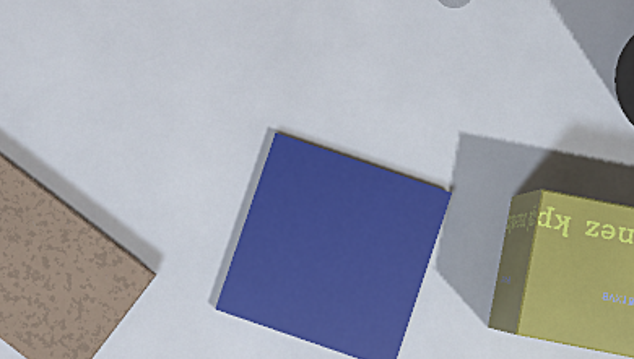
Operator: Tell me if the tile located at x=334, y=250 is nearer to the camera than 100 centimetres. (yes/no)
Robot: Yes.
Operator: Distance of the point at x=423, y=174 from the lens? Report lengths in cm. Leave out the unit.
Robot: 69.8
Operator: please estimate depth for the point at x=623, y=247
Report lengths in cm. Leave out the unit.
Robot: 62.9
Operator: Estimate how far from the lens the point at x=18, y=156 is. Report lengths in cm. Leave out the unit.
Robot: 69.0
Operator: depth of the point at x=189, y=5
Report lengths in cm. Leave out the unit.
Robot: 69.8
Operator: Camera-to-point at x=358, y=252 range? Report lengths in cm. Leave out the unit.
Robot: 68.7
